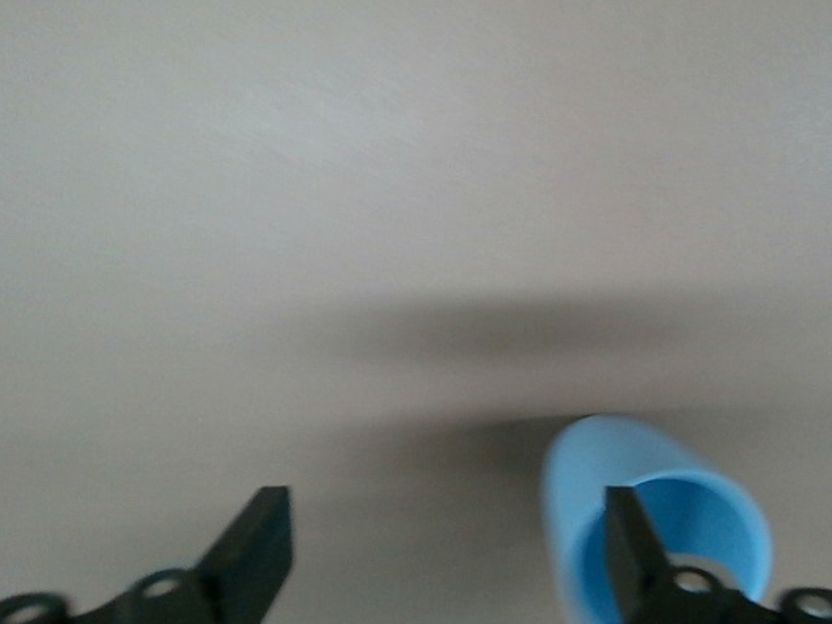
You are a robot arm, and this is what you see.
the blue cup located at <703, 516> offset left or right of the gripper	0.105 m to the right
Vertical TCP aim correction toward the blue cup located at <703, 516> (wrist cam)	down
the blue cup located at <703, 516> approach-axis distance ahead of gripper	0.095 m
